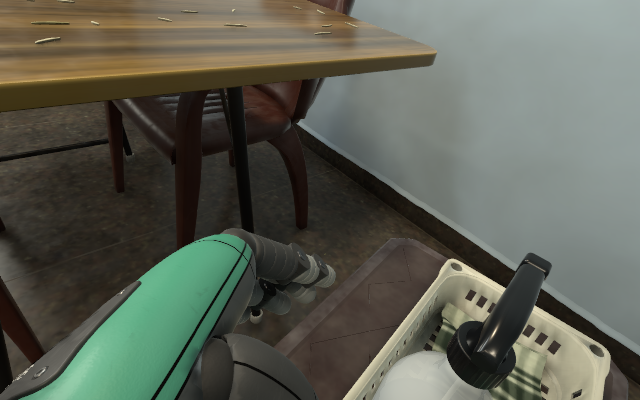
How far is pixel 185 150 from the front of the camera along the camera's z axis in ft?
2.551

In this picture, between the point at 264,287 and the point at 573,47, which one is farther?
the point at 573,47

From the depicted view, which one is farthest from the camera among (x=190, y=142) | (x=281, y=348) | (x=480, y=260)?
(x=480, y=260)

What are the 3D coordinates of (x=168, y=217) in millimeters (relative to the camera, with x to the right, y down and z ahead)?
(-515, 60, 1245)

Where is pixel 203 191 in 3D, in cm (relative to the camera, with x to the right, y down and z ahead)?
(-44.4, -3.2, 139.4)

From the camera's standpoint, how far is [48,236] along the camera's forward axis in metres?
1.090

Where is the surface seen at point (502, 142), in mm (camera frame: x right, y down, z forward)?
(559, -176, 1122)

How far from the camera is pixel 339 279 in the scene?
115.1 cm

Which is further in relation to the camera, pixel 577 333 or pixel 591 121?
pixel 591 121

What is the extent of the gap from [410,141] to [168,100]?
839 mm

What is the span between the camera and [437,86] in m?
1.227

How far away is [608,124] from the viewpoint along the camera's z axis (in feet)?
3.011

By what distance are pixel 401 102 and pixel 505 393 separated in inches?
44.52

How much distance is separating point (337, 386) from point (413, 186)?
1.136m

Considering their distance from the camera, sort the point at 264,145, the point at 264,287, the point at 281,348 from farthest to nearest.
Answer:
the point at 264,145, the point at 281,348, the point at 264,287

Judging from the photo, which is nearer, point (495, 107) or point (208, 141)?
point (208, 141)

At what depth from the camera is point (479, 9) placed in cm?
106.3

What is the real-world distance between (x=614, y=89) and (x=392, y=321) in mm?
879

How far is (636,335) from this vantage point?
1003 mm

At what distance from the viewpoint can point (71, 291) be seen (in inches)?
37.64

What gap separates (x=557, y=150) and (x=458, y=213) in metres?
0.381

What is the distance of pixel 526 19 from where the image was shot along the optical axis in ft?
3.229

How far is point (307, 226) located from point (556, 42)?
91.4 centimetres
